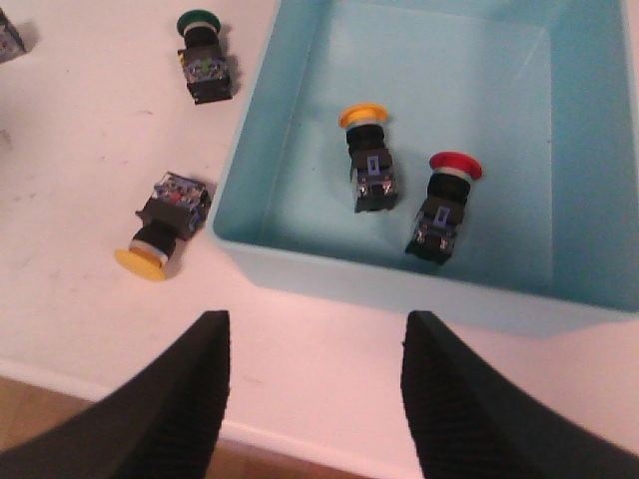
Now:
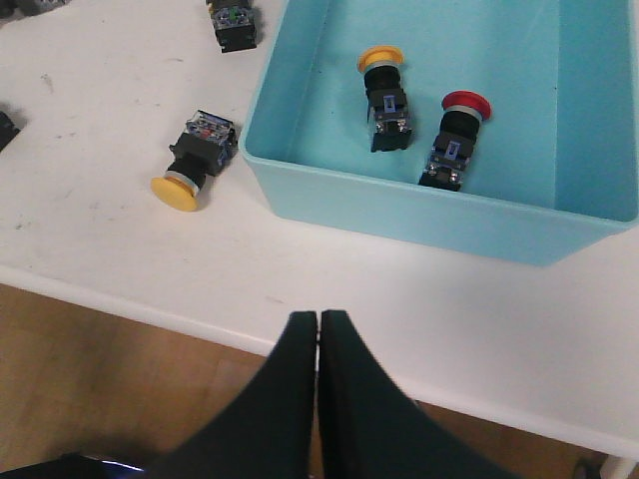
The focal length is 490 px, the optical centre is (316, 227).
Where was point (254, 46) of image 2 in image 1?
[229, 97]
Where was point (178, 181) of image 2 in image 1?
[144, 252]
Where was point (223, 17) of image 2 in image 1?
[195, 69]
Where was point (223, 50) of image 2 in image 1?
[196, 102]
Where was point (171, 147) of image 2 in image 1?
[137, 213]
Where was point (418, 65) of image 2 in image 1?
[403, 117]
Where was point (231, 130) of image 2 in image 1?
[203, 192]
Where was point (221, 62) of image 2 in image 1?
[194, 114]
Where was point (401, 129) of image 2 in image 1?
[386, 192]
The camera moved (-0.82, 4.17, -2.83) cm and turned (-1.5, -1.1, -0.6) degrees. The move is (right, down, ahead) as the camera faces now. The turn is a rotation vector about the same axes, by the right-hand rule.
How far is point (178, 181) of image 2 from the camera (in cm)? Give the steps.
Match in image 1: (144, 252)
Lens distortion: small
Corrected for the turn = (144, 252) rotated by (1.5, 1.1, 0.6) degrees = (154, 237)
Parallax in y = 237 − 181 = 56 px
Pixels from centre = 237 − 227 = 10 px
Depth = (focal length × move down − pixels from centre × move ahead) / parallax = (490 × 4.17 − 10 × (-2.83)) / 56 = (2043.3 − (-28.3)) / 56 = 2071.6 / 56 = 37.0 cm
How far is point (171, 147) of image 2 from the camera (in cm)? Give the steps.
Match in image 1: (137, 213)
Lens distortion: small
Corrected for the turn = (137, 213) rotated by (1.5, 1.1, 0.6) degrees = (148, 198)
Parallax in y = 198 − 147 = 51 px
Pixels from centre = 198 − 227 = -29 px
Depth = (focal length × move down − pixels from centre × move ahead) / parallax = (490 × 4.17 − (-29) × (-2.83)) / 51 = (2043.3 − 82.07) / 51 = 1961.23 / 51 = 38.5 cm
